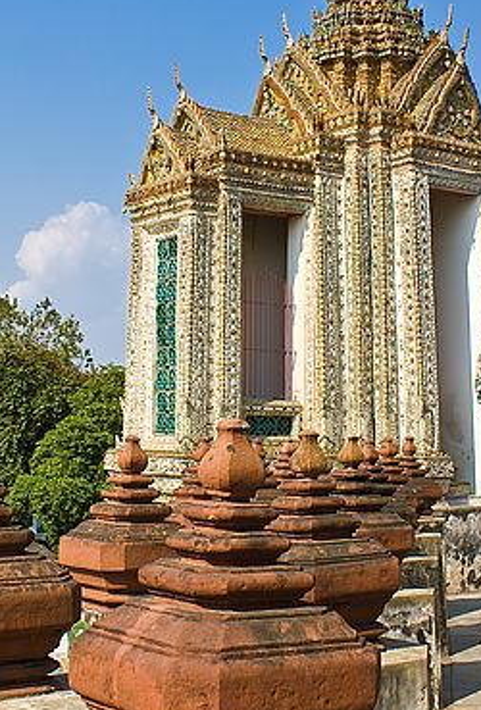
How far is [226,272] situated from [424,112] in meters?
4.59

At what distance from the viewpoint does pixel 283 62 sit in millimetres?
21099

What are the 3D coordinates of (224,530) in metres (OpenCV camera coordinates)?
(-0.04, 0.45, 3.06)

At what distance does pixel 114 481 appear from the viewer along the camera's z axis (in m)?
5.96

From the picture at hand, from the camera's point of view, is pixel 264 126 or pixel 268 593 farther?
pixel 264 126

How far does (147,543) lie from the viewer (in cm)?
547

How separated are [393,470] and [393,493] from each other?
2223 mm

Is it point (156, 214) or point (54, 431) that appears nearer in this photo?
point (156, 214)

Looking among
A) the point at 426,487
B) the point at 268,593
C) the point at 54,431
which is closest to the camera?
the point at 268,593

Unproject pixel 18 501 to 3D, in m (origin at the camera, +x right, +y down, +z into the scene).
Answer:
(-5.52, 3.62, 29.72)

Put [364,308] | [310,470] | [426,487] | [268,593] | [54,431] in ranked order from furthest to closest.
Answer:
[54,431]
[364,308]
[426,487]
[310,470]
[268,593]

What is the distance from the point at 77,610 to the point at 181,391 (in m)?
13.5

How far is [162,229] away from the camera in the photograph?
755 inches

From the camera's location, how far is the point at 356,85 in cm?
2071

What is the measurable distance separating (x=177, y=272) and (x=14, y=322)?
1092 inches

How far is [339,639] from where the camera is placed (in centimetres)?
292

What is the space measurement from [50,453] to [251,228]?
13.7m

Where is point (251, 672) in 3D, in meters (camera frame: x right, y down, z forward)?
(0.02, 0.72, 2.72)

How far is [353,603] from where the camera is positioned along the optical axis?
4.52 metres

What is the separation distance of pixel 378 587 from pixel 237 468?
1.67 m

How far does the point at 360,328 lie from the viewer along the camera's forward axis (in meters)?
18.9

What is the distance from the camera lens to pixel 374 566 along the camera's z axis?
4503mm

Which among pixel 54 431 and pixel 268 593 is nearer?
pixel 268 593
